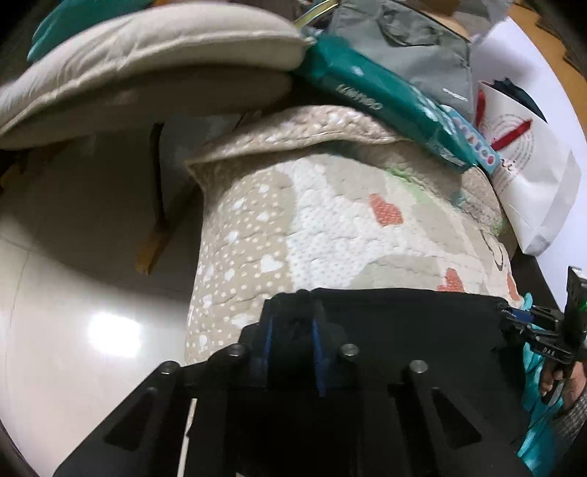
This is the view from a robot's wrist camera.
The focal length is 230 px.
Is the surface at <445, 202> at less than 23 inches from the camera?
Yes

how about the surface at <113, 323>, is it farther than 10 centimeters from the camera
Yes

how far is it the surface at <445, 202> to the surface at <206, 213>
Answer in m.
Approx. 0.373 meters

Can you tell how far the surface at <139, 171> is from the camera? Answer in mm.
Approx. 504 millimeters

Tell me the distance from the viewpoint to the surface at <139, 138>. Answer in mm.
Approx. 555 millimeters

